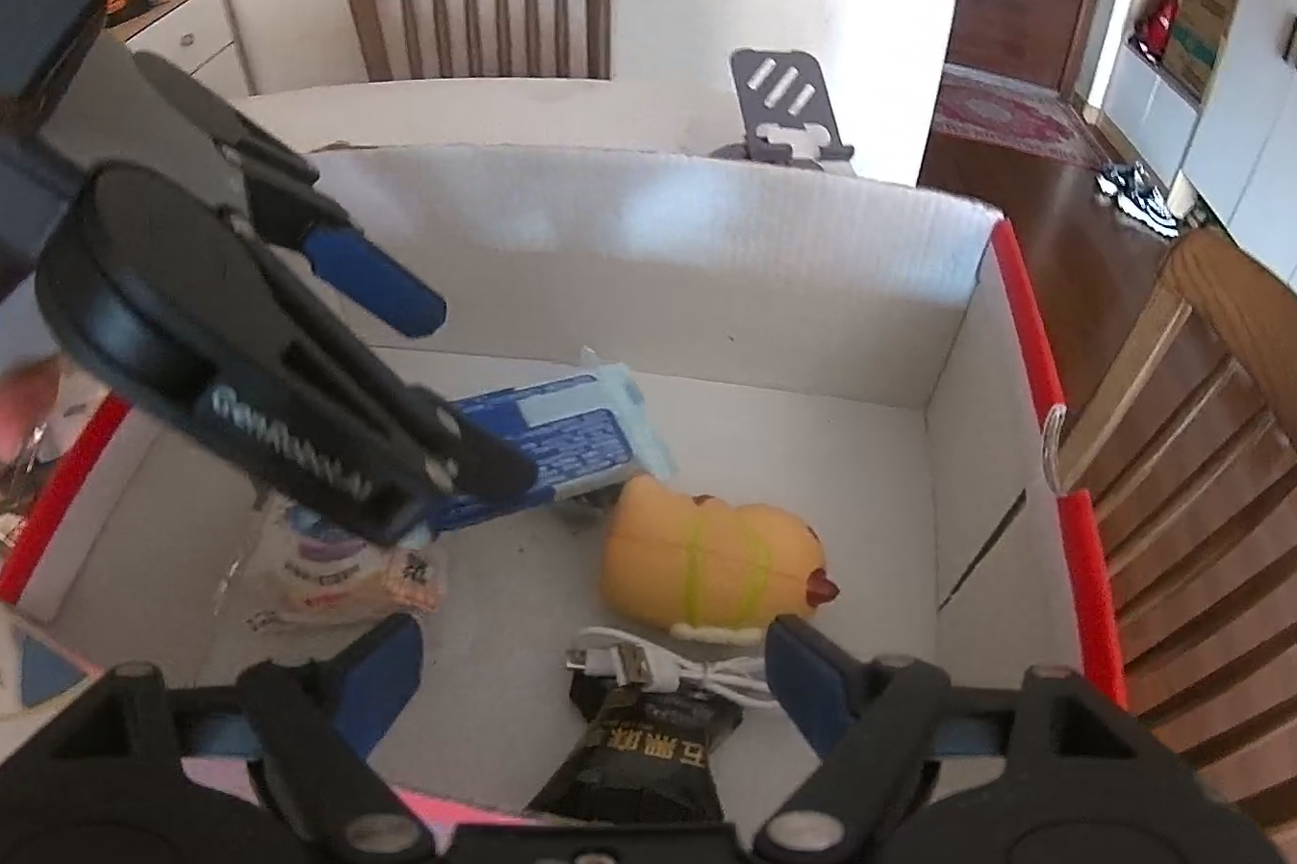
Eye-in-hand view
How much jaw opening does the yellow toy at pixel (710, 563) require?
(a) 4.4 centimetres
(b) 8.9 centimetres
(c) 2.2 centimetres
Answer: (a)
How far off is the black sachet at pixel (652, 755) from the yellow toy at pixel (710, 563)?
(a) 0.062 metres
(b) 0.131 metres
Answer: (a)
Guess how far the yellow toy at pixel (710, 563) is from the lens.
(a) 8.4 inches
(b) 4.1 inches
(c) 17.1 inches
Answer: (a)
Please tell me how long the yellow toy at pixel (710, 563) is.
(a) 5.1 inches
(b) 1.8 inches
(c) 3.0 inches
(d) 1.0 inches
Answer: (c)
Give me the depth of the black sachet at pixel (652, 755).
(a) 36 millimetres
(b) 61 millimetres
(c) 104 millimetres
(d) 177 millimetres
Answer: (d)
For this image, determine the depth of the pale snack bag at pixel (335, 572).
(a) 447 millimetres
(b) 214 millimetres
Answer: (b)
